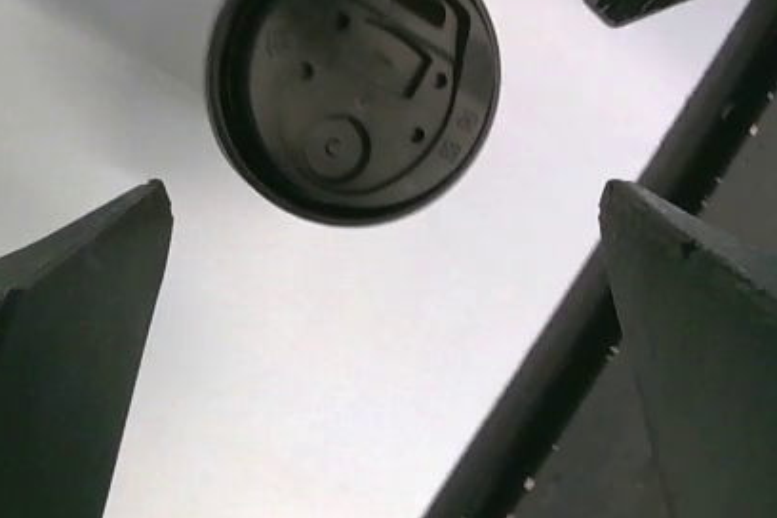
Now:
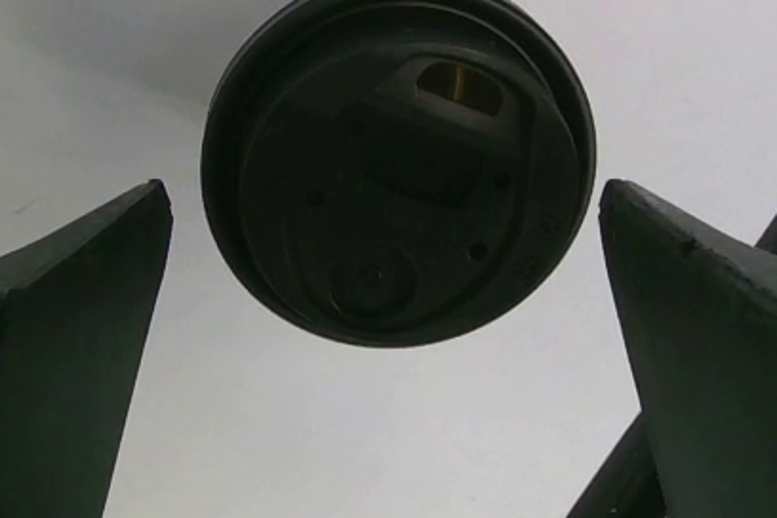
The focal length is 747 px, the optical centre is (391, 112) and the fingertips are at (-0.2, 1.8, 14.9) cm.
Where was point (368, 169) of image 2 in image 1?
[346, 54]
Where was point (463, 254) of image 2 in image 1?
[406, 136]
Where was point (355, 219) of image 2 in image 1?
[331, 94]
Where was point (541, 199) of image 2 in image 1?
[466, 98]
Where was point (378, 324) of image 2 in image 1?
[336, 187]
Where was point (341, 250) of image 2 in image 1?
[318, 118]
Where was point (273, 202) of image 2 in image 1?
[274, 69]
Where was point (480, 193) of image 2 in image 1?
[424, 89]
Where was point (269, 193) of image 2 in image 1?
[273, 60]
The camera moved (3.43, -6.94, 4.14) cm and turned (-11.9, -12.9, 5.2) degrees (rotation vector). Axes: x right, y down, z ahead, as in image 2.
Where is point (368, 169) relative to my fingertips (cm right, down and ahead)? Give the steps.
In image 1: (346, 54)
Lens distortion: small
Without the rotation = (346, 54) rotated by (11.9, 12.9, -5.2) degrees = (505, -112)
Shift in y = -112 - 169 = -281 px
Pixels from centre = -112 - 112 = -224 px
Depth = (focal length × move down - pixels from centre × move ahead) / shift = (747 × (-6.94) - (-224) × 4.14) / (-281) = (-5184.18 - (-927.36)) / (-281) = -4256.82 / (-281) = 15.1 cm
Right of the camera = (x - centre x) × depth / focal length = (368 - 391) × 15.1 / 747 = -0.5 cm
Down from the camera = (y - centre y) × depth / focal length = (169 - 112) × 15.1 / 747 = 1.2 cm
From the fingertips = (right, down, depth) - fingertips = (-0.5, 1.2, 15.1) - (-0.2, 1.8, 14.9) = (-0.3, -0.6, 0.2) cm
Between the fingers? maybe
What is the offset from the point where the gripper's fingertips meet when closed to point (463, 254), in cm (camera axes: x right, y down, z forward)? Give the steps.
In image 1: (406, 136)
Lens distortion: small
Without the rotation = (406, 136) rotated by (11.9, 12.9, -5.2) degrees = (575, -32)
Shift in y = -32 - 254 = -286 px
Pixels from centre = -32 - 112 = -144 px
Depth = (focal length × move down - pixels from centre × move ahead) / shift = (747 × (-6.94) - (-144) × 4.14) / (-286) = (-5184.18 - (-596.16)) / (-286) = -4588.02 / (-286) = 16.0 cm
Right of the camera = (x - centre x) × depth / focal length = (463 - 391) × 16.0 / 747 = 1.5 cm
Down from the camera = (y - centre y) × depth / focal length = (254 - 112) × 16.0 / 747 = 3.0 cm
From the fingertips = (right, down, depth) - fingertips = (1.5, 3.0, 16.0) - (-0.2, 1.8, 14.9) = (1.7, 1.2, 1.1) cm
Between the fingers? maybe
